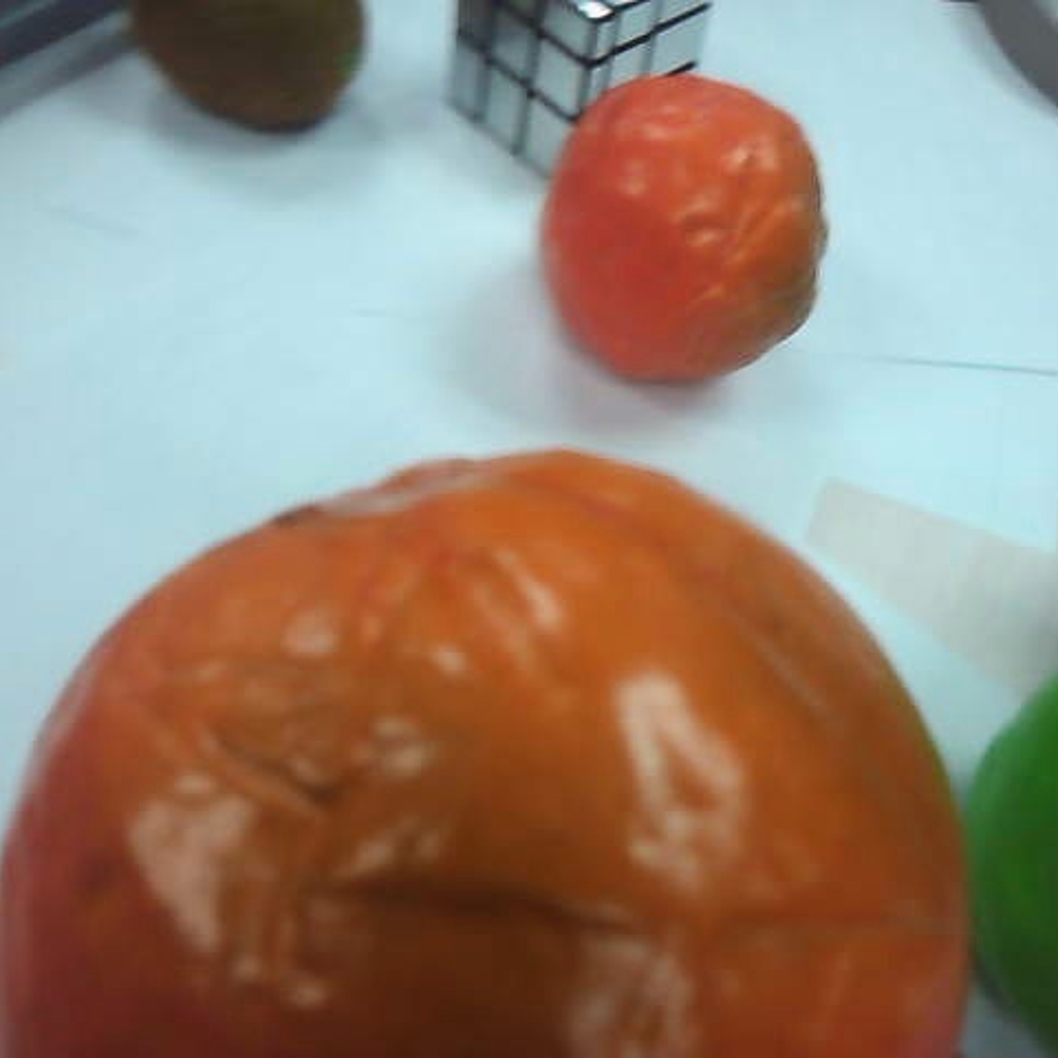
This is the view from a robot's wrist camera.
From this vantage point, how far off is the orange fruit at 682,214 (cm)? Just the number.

22.7

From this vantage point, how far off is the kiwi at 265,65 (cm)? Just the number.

29.1

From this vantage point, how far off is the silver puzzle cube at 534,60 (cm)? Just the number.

30.0

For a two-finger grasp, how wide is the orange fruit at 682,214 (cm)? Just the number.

6.8

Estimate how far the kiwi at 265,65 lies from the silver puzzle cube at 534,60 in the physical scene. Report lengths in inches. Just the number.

3.1

